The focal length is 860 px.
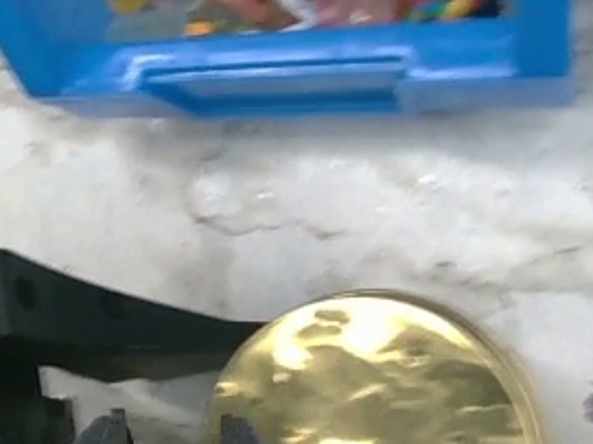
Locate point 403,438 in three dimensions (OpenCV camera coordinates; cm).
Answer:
(2.5, 5.0, 19.7)

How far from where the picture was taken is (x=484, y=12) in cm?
24.1

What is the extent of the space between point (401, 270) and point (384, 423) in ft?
0.258

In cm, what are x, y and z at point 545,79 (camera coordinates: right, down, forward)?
(5.7, -3.2, 21.1)

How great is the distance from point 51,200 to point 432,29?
16.0 centimetres

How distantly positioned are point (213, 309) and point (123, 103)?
7.5 centimetres

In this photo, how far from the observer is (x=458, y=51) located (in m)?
0.216

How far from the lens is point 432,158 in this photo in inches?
10.69

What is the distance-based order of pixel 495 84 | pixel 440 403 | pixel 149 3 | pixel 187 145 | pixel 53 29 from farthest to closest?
pixel 187 145 > pixel 149 3 > pixel 53 29 > pixel 495 84 > pixel 440 403

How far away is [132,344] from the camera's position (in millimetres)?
218

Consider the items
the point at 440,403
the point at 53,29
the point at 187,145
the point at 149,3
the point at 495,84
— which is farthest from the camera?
the point at 187,145

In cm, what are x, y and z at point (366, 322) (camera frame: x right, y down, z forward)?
(1.6, 2.4, 20.3)

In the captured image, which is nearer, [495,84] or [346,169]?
[495,84]

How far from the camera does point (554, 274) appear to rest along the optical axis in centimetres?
25.6

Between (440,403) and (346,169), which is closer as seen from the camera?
(440,403)

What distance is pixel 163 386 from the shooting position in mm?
291

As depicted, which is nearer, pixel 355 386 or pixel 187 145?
pixel 355 386

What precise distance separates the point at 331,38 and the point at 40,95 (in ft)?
0.287

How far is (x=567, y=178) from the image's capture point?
25.8 centimetres

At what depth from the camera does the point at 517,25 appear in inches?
7.86

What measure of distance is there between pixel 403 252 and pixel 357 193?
0.024m

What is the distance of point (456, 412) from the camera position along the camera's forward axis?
0.193 meters

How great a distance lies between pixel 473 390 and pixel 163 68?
0.399 feet
